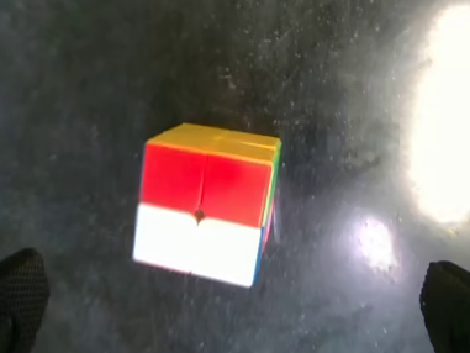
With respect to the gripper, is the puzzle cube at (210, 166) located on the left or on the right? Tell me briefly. With the gripper as reference, the puzzle cube at (210, 166) sits to the left.
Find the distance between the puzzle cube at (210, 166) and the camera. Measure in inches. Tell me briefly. In this image, the depth of the puzzle cube at (210, 166) is roughly 6.3 inches.
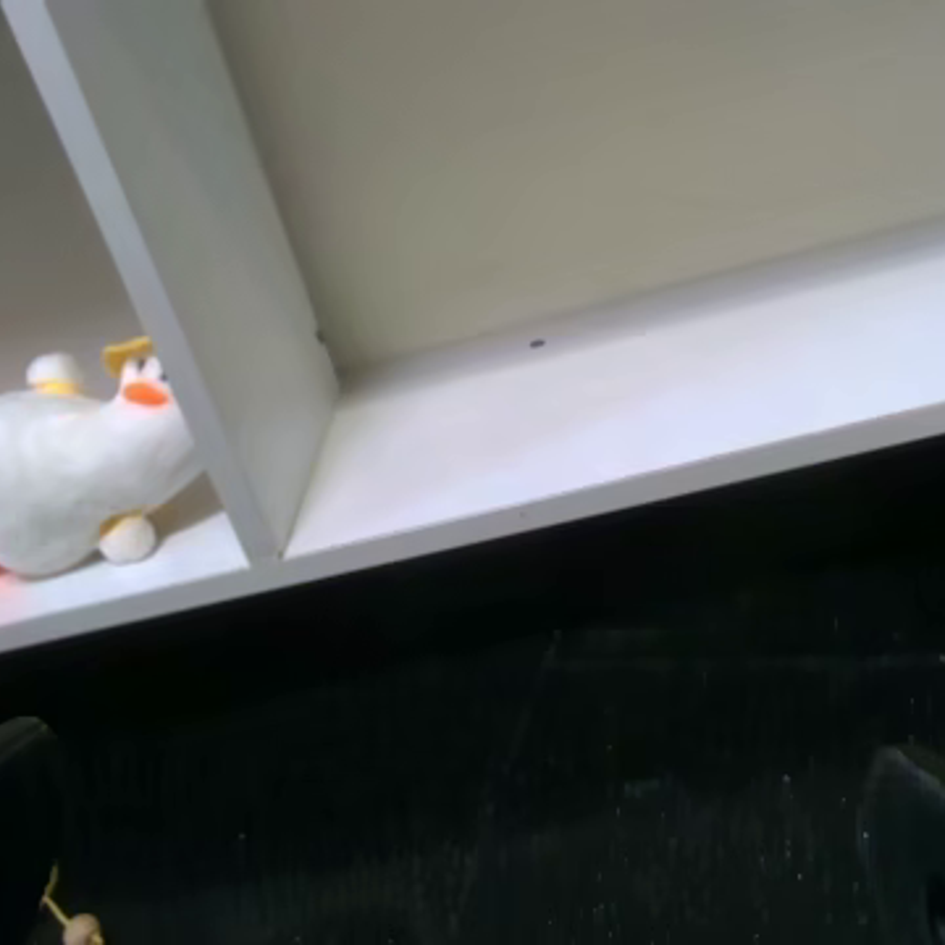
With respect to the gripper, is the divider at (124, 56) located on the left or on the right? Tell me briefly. With the gripper as reference, the divider at (124, 56) sits to the left.
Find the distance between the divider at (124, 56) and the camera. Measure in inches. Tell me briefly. In this image, the depth of the divider at (124, 56) is roughly 11.5 inches.
